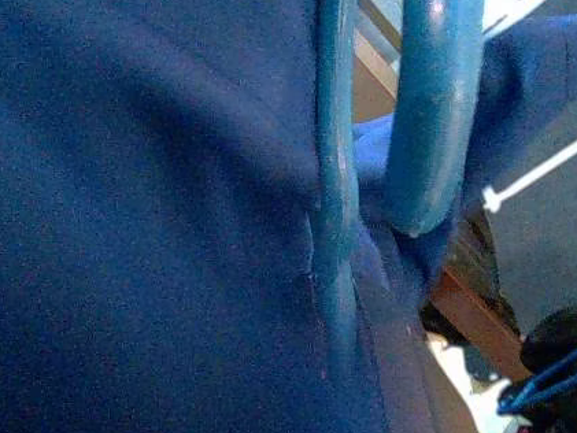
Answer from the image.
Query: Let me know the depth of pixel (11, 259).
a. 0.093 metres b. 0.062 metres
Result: b.
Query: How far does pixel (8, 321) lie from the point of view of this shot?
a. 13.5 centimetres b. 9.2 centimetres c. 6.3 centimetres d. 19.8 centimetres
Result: c.
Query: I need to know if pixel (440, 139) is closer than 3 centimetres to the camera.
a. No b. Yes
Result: a.
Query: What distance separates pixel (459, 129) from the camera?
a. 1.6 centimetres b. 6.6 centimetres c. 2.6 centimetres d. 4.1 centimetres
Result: b.
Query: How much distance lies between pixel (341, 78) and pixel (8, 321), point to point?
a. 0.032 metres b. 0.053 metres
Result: b.
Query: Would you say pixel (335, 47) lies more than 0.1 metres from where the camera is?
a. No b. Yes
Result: a.
